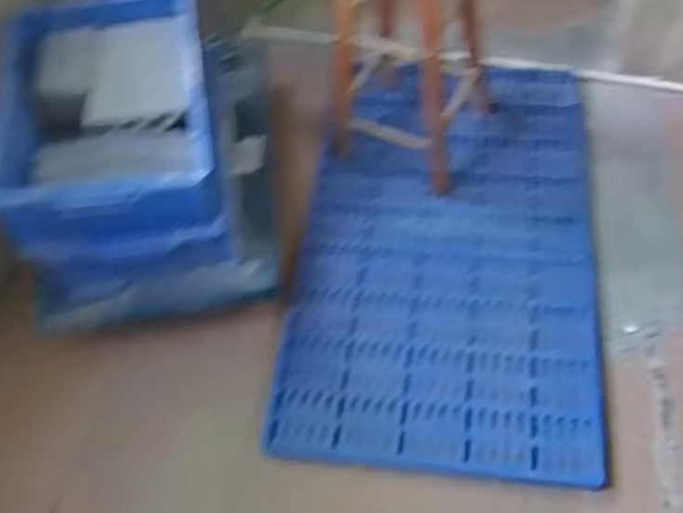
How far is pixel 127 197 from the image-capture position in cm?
122.2

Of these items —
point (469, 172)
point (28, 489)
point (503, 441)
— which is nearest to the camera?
point (503, 441)

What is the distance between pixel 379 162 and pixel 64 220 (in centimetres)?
74.7

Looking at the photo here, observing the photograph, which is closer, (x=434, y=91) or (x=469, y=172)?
(x=434, y=91)

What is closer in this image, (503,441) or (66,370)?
(503,441)

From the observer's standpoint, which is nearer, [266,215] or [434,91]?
[434,91]

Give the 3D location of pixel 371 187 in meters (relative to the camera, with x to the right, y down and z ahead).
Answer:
(0.071, -0.160, 1.685)

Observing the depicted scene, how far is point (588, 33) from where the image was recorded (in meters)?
1.868

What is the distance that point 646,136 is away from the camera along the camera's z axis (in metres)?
1.624

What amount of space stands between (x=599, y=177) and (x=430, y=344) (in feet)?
2.005

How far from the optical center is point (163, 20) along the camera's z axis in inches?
53.54

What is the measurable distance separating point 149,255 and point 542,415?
76.9 centimetres

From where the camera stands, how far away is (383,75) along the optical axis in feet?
5.558

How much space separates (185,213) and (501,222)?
0.668 meters

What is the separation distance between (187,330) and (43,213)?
1.465 feet

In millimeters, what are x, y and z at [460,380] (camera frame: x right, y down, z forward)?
(224, 227, 1411)

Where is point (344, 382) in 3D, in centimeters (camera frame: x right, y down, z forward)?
(0.8, 23.3, 144.1)

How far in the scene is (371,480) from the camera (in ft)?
4.335

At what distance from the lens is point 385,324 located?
4.915 feet

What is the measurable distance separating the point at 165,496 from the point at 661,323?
1047 mm

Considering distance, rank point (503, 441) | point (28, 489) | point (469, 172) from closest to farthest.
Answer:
point (503, 441), point (28, 489), point (469, 172)

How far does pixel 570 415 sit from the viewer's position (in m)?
1.354

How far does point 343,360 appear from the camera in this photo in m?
1.462
